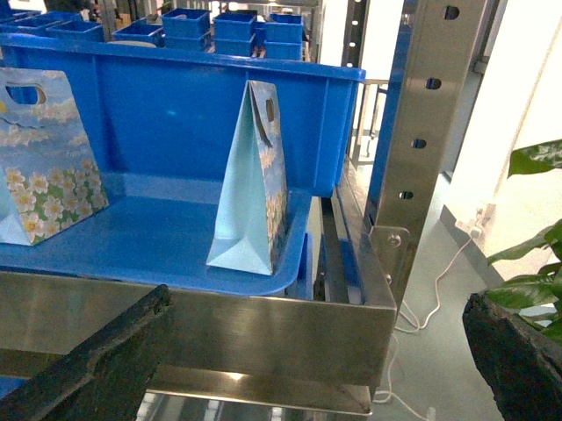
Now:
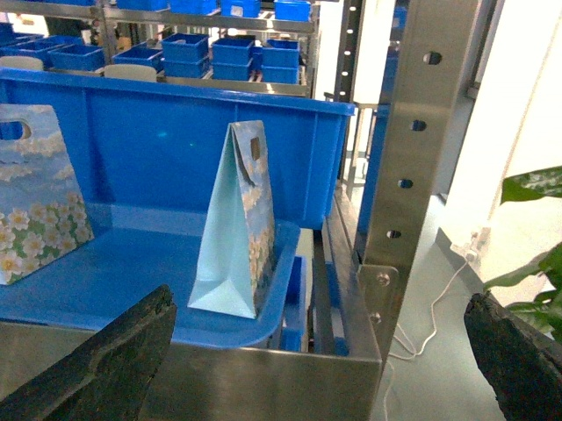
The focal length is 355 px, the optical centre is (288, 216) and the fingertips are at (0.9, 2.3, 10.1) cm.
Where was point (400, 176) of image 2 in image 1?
[414, 136]
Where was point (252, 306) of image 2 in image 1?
[269, 263]
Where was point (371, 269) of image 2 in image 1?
[383, 230]
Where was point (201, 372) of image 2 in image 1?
[223, 320]
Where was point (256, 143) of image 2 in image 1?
[270, 105]
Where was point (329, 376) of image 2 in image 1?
[345, 324]
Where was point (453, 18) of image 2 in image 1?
out of view
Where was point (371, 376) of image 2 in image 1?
[385, 324]
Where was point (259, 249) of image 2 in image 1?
[274, 209]
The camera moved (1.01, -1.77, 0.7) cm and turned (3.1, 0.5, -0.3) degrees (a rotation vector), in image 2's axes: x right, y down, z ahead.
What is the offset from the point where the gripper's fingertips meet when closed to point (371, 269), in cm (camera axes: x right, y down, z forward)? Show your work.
Match in image 1: (383, 230)
Lens distortion: small
Without the rotation = (383, 230) rotated by (-3.1, -0.5, 0.3) degrees = (380, 250)
Disparity in y = 250 - 269 = -19 px
Pixels from centre = 250 - 216 = 34 px
Depth = (focal length · move down - pixels from centre · move ahead) / disparity = (355 · (-1.77) - 34 · 0.7) / (-19) = (-628.35 - 23.8) / (-19) = -652.15 / (-19) = 34.3 cm
Right of the camera = (x - centre x) · depth / focal length = (371 - 288) · 34.3 / 355 = 8.0 cm
Down from the camera = (y - centre y) · depth / focal length = (269 - 216) · 34.3 / 355 = 5.1 cm
Offset = (right, down, depth) - fingertips = (8.0, 5.1, 34.3) - (0.9, 2.3, 10.1) = (7.1, 2.8, 24.2) cm
Between the fingers? no
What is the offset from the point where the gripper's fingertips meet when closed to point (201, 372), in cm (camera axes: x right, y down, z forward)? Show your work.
Match in image 1: (223, 320)
Lens distortion: small
Without the rotation = (223, 320) rotated by (-3.1, -0.5, 0.3) degrees = (218, 341)
Disparity in y = 341 - 372 = -31 px
Pixels from centre = 341 - 216 = 125 px
Depth = (focal length · move down - pixels from centre · move ahead) / disparity = (355 · (-1.77) - 125 · 0.7) / (-31) = (-628.35 - 87.5) / (-31) = -715.85 / (-31) = 23.1 cm
Right of the camera = (x - centre x) · depth / focal length = (201 - 288) · 23.1 / 355 = -5.7 cm
Down from the camera = (y - centre y) · depth / focal length = (372 - 216) · 23.1 / 355 = 10.2 cm
Offset = (right, down, depth) - fingertips = (-5.7, 10.2, 23.1) - (0.9, 2.3, 10.1) = (-6.6, 7.9, 13.0) cm
Between the fingers? no
